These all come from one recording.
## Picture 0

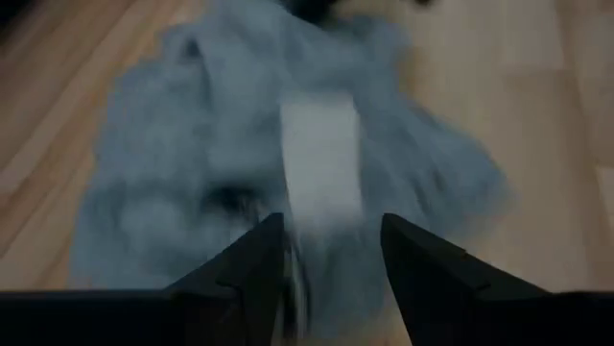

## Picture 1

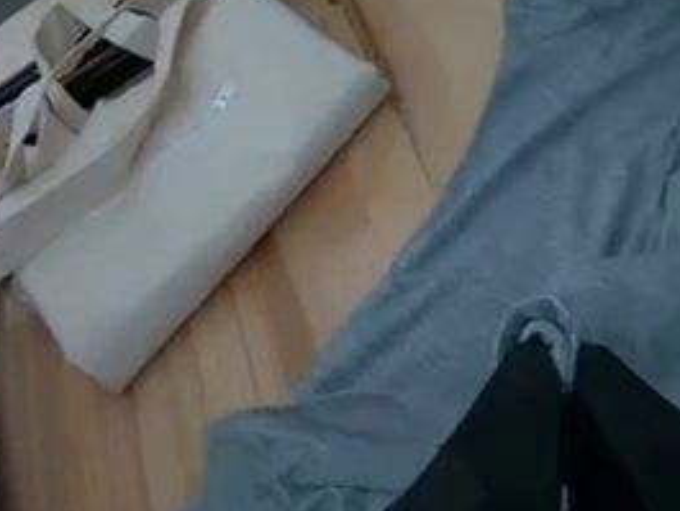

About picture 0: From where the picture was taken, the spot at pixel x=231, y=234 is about 14 cm away.
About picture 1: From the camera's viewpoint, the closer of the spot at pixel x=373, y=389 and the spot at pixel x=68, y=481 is the spot at pixel x=373, y=389.
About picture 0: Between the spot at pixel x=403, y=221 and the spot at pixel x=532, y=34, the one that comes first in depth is the spot at pixel x=403, y=221.
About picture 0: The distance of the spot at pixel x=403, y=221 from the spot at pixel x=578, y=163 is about 16 cm.
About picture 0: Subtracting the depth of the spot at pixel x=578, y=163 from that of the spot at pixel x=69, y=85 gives 8 cm.
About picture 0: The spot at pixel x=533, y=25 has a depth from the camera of 24 cm.
